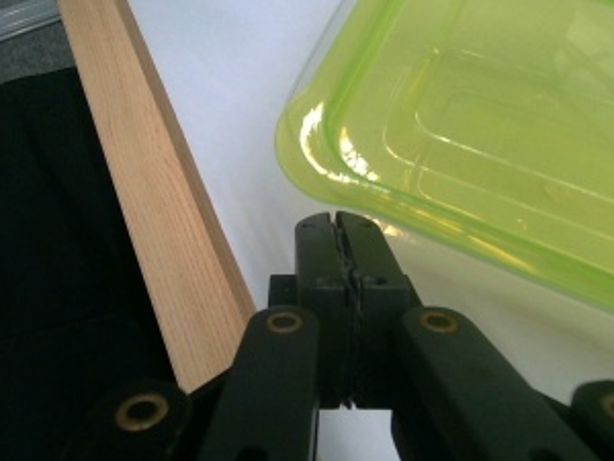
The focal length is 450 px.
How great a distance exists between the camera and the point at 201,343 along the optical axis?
0.151m

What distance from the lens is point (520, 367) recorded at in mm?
119

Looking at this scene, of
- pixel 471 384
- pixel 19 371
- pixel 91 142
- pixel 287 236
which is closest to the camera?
pixel 471 384

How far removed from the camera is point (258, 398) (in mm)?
56

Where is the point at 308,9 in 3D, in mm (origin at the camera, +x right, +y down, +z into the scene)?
(0, -94, 187)

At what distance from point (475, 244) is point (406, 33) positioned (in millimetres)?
95

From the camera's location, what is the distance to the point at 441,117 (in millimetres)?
165

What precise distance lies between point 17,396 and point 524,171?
0.263 m

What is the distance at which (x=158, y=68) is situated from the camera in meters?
0.178

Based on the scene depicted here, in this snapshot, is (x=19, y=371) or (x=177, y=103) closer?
(x=177, y=103)

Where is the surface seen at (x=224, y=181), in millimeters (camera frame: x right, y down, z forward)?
(-30, -18, 158)

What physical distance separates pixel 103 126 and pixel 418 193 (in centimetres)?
13.6

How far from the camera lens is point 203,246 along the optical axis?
0.533ft

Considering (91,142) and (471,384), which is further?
(91,142)

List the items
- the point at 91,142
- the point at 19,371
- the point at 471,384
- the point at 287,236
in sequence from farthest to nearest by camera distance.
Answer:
the point at 91,142 > the point at 19,371 > the point at 287,236 > the point at 471,384

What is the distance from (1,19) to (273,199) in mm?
1243

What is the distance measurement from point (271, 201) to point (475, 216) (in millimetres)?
68

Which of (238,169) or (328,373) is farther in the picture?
(238,169)

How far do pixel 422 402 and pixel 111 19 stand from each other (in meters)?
0.223

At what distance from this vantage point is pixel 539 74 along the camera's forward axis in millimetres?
169

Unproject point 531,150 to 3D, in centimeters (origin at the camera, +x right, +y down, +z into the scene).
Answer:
(7.8, -2.8, 15.7)

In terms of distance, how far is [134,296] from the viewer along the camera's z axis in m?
0.254

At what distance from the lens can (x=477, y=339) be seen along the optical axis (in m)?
0.067
